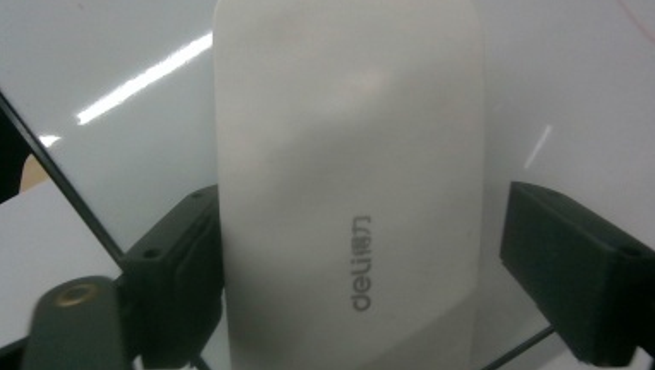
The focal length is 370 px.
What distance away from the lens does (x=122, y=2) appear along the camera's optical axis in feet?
0.312

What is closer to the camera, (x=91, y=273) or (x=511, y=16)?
(x=511, y=16)

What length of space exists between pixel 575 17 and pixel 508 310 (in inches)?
3.83

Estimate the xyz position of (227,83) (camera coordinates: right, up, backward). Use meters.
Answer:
(-0.021, 0.021, -0.077)

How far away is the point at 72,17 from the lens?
9.4cm

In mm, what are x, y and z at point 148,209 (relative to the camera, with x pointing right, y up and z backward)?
(-50, -7, -104)

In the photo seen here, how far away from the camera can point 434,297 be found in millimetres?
86

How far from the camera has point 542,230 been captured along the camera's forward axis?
0.262 ft

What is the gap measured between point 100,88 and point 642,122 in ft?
0.544

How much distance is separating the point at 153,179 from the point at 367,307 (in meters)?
0.067

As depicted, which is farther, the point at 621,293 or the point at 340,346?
the point at 340,346

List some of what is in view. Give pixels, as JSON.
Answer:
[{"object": "white rounded plastic eraser", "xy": [348, 189]}]

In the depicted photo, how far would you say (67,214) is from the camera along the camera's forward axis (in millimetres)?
277

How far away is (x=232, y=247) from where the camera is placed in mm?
83

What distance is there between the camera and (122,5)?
0.312 ft

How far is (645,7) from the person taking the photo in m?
0.113

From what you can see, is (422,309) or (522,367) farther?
(522,367)

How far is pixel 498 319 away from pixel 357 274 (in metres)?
0.075
